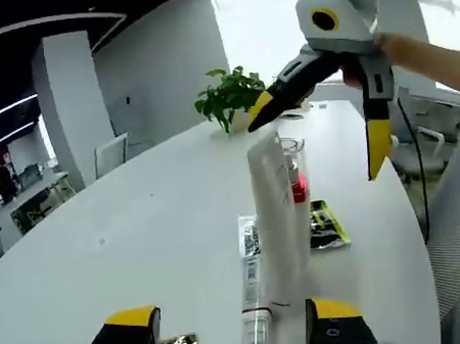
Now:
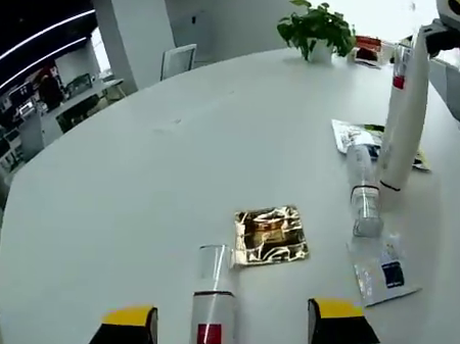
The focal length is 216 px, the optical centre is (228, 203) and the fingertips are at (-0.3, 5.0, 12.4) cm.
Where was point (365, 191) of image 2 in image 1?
[256, 314]
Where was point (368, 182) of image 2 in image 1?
[260, 303]
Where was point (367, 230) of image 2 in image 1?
out of view
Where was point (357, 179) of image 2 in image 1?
[247, 300]
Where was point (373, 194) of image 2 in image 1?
[263, 317]
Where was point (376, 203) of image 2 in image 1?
[267, 324]
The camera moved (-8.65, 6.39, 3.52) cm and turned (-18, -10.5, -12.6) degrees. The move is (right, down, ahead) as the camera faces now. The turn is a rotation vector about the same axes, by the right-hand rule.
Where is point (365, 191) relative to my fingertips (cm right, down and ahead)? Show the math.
In image 1: (256, 314)
Lens distortion: too large to triangulate
Estimated depth ≈ 17.6 cm
Right of the camera ≈ 13.1 cm
Down from the camera ≈ -1.1 cm
From the fingertips = (right, down, depth) - fingertips = (13.1, -1.1, 17.6) - (-0.3, 5.0, 12.4) = (13.4, -6.1, 5.2) cm
Between the fingers? no
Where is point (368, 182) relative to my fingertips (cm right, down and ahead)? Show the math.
In image 1: (260, 303)
Lens distortion: too large to triangulate
Estimated depth ≈ 18.0 cm
Right of the camera ≈ 13.9 cm
Down from the camera ≈ -2.1 cm
From the fingertips = (right, down, depth) - fingertips = (13.9, -2.1, 18.0) - (-0.3, 5.0, 12.4) = (14.2, -7.1, 5.6) cm
Between the fingers? no
